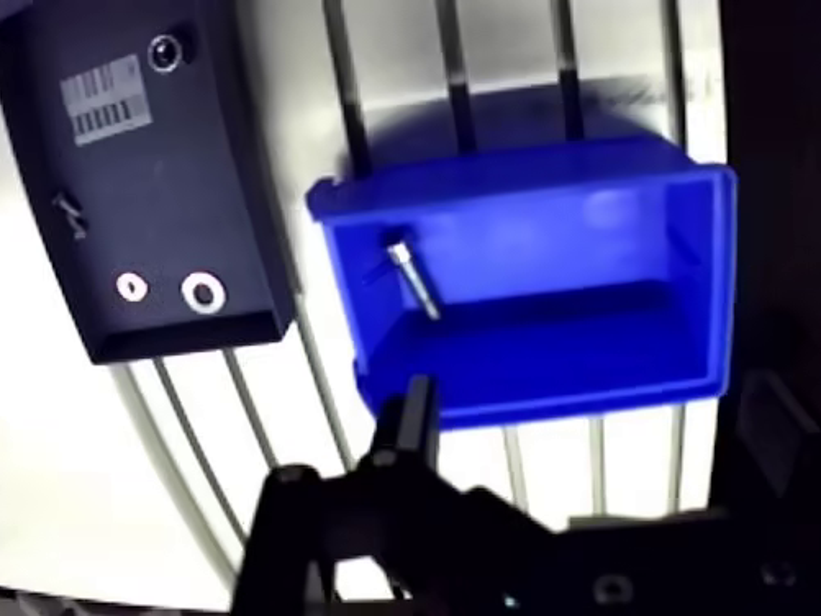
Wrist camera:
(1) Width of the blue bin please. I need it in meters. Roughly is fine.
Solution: approximately 0.11 meters
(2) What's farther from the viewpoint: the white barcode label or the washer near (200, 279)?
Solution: the washer
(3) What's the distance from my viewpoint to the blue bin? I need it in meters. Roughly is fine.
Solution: approximately 0.30 meters
